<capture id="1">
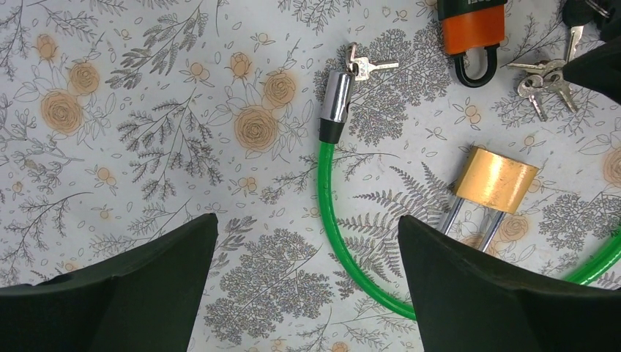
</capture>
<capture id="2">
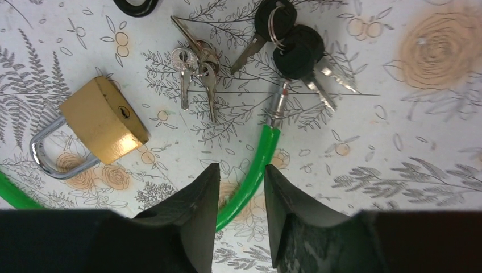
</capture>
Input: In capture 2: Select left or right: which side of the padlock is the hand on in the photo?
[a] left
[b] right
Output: [b]
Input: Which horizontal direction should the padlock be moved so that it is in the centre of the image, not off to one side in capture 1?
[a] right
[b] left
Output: [b]
